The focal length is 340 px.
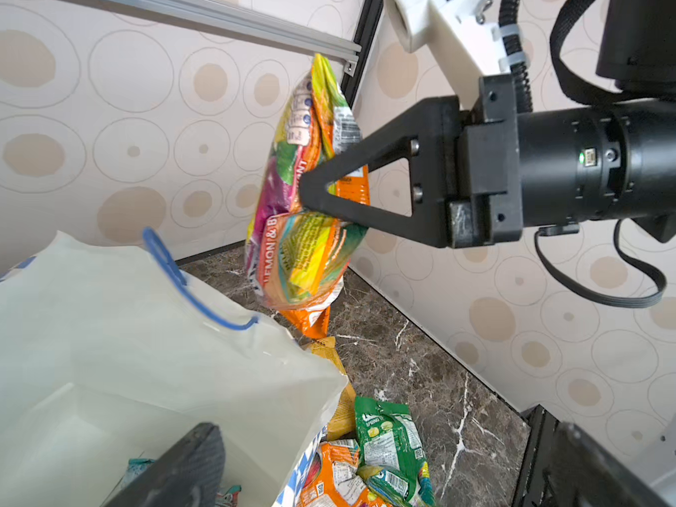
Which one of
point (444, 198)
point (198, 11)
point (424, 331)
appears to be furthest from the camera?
point (424, 331)

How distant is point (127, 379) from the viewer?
45.3 centimetres

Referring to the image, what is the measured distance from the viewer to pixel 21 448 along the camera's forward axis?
1.290 feet

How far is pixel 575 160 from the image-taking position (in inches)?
5.50

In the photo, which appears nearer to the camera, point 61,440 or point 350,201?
point 350,201

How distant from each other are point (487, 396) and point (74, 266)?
0.696 metres

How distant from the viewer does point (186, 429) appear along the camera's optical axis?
1.442 ft

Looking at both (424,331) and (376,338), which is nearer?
(376,338)

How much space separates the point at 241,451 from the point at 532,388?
2.026ft

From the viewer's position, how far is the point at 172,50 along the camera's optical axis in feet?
1.717

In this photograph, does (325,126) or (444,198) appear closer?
(444,198)

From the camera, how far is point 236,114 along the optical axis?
65.9 cm

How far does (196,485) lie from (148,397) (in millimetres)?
426

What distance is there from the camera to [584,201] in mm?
145

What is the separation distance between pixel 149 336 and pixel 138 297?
49 mm

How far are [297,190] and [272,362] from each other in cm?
22.0

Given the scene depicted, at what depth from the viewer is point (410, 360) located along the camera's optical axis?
2.263ft

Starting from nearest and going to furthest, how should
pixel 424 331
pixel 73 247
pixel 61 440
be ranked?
pixel 73 247 → pixel 61 440 → pixel 424 331

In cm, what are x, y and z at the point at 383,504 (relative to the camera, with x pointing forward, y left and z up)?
(44.1, -6.3, -31.0)

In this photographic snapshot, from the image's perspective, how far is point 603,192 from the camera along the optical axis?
0.141 meters

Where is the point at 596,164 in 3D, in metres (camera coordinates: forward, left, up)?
(0.138, -0.120, 0.039)

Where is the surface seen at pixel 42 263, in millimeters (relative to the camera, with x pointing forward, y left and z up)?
(300, 225, -7)

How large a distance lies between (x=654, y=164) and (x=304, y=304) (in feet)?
0.579
